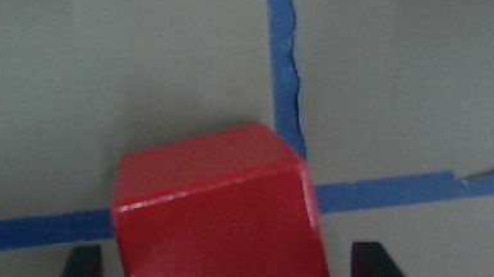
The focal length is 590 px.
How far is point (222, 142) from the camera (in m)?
0.18
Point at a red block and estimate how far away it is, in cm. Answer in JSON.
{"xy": [216, 220], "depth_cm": 14.8}
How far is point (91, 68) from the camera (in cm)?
18.9
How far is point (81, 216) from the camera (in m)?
0.19
